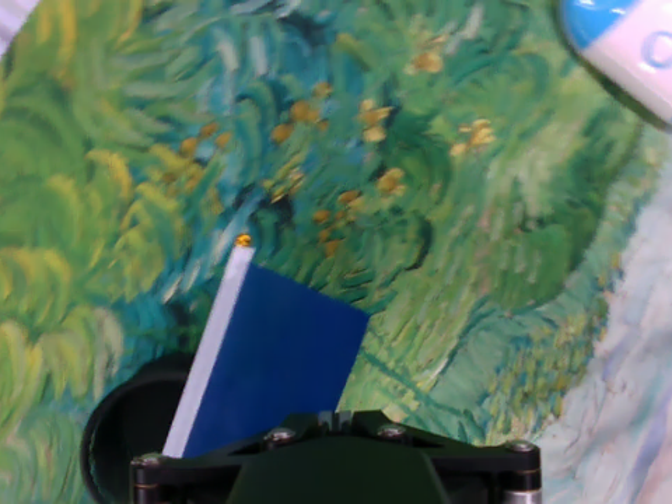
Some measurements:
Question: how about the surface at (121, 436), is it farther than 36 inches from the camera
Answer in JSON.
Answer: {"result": false}

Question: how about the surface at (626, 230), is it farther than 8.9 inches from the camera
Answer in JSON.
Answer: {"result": true}

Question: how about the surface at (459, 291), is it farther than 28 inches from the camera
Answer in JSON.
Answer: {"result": false}

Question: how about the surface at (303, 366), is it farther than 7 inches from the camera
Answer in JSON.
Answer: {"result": true}

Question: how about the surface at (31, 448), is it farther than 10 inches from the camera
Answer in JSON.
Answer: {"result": true}

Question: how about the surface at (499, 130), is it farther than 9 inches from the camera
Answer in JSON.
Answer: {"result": true}

